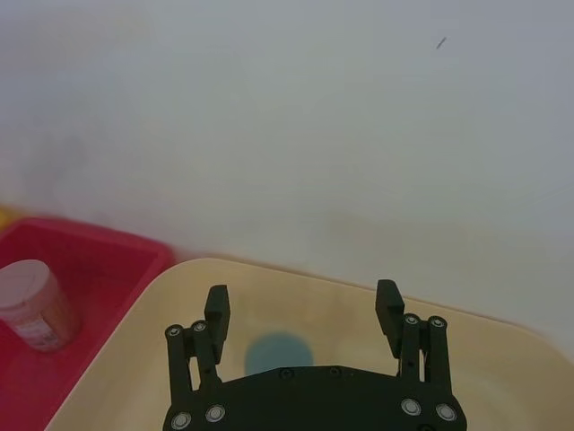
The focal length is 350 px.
Tell me the distance from the viewpoint to pixel [194, 63].
Answer: 22.0 centimetres
How far does pixel [374, 220] lie from the point of view of this shot?
Answer: 25.6 centimetres
From this vantage point, how far off is pixel [32, 28]?
Answer: 23.9 centimetres
